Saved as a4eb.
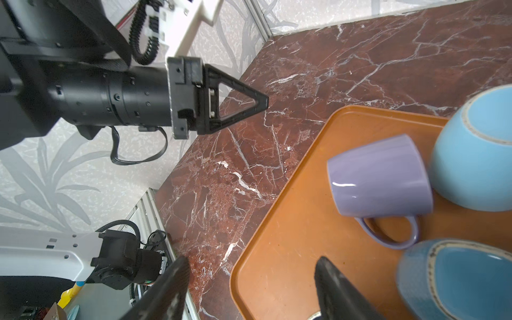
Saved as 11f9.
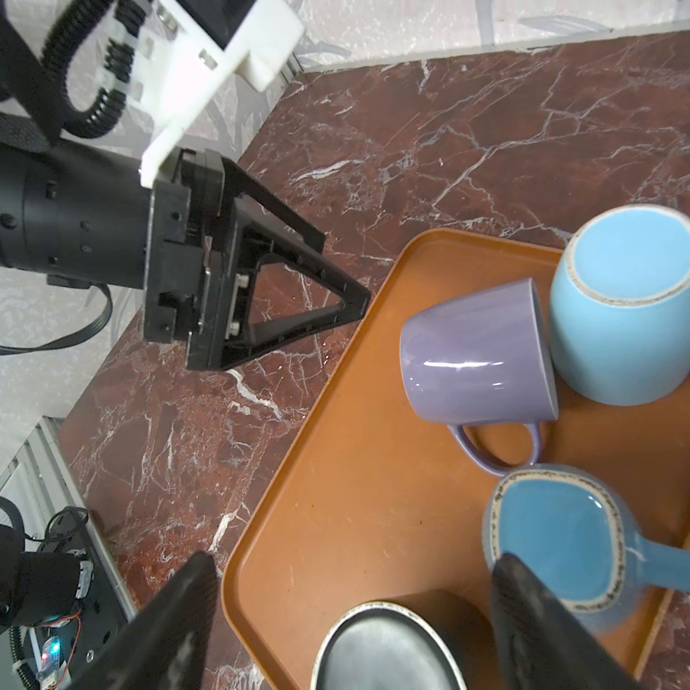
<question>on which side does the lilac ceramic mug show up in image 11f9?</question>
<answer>Right</answer>
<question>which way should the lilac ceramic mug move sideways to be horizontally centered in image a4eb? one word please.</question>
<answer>Left</answer>
